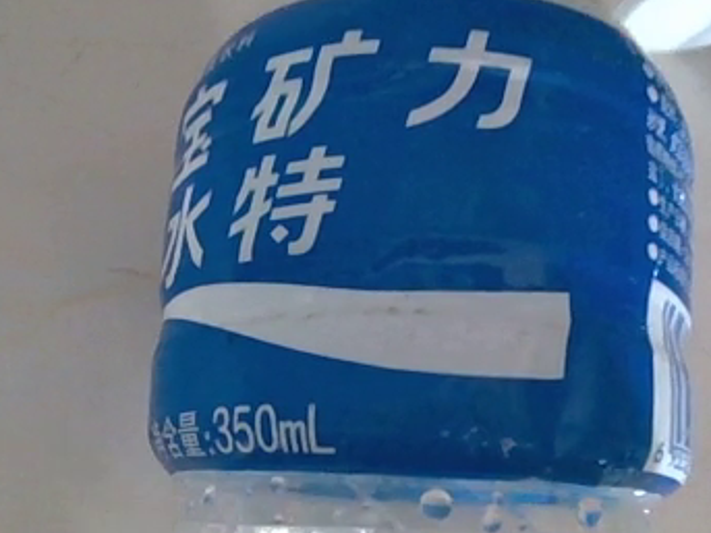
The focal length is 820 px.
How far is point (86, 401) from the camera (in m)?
0.13
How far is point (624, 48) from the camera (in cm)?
7.8
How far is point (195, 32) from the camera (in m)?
0.14
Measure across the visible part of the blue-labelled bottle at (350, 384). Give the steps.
Real span ≈ 5.1 cm
Edges: (154, 383), (687, 387)
Span in pixels = √((687 - 154)² + (387 - 383)²) = 533 px
